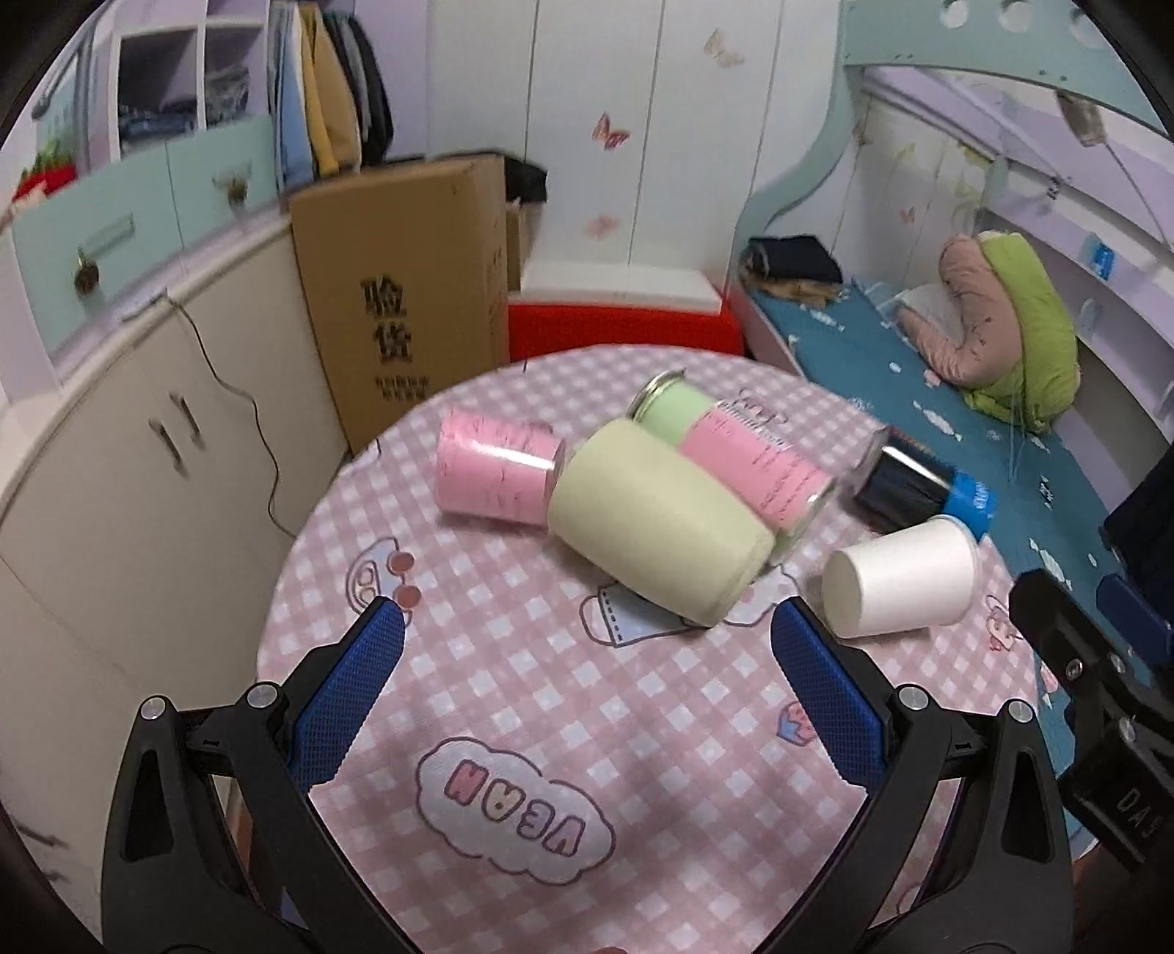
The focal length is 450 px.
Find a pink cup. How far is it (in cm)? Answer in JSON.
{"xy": [496, 478], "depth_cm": 24.6}
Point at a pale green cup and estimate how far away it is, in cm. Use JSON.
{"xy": [657, 533], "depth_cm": 21.5}
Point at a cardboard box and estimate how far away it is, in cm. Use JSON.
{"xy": [404, 294], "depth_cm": 87.2}
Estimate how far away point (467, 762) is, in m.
0.179
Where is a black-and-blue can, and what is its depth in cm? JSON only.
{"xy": [925, 496], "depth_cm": 25.2}
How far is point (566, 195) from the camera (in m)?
1.339
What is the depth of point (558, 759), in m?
0.184
